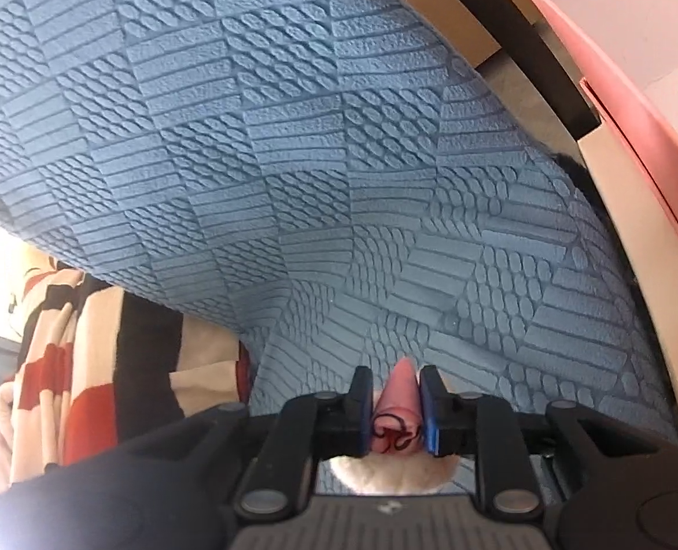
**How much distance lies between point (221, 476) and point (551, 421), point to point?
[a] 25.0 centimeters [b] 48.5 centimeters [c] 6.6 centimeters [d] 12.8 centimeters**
[c]

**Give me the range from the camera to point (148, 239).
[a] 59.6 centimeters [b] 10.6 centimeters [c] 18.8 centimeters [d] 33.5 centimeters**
[d]

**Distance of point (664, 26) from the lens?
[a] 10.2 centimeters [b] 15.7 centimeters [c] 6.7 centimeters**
[b]

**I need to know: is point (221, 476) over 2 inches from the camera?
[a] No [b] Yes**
[b]

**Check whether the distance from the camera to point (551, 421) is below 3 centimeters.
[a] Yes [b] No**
[b]

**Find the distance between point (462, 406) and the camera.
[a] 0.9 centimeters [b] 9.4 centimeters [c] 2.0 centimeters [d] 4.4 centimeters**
[b]

